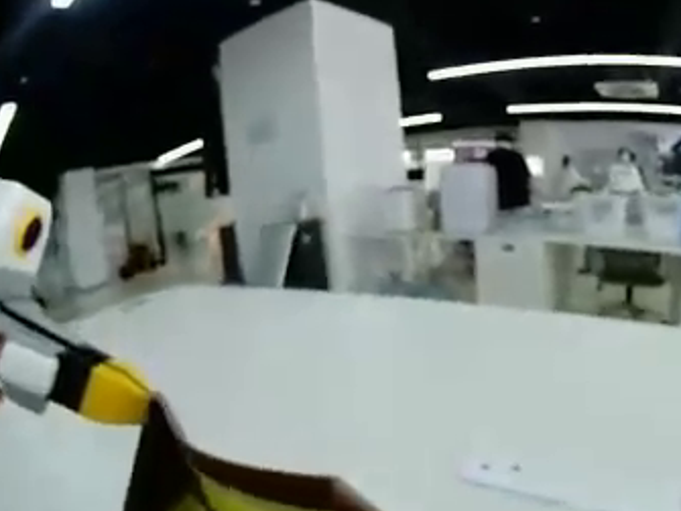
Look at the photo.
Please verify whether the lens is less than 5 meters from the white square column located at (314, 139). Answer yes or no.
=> yes
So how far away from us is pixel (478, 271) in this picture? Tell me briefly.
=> Pixel (478, 271) lies at roughly 2.32 meters from the camera.
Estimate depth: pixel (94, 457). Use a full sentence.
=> From where the picture was taken, pixel (94, 457) is about 0.52 meters away.
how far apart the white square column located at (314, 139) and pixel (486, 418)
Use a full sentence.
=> The real-world distance between the white square column located at (314, 139) and pixel (486, 418) is approximately 2.64 meters.
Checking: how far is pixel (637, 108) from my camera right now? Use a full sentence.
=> From the look of it, pixel (637, 108) is 5.72 meters from the camera.
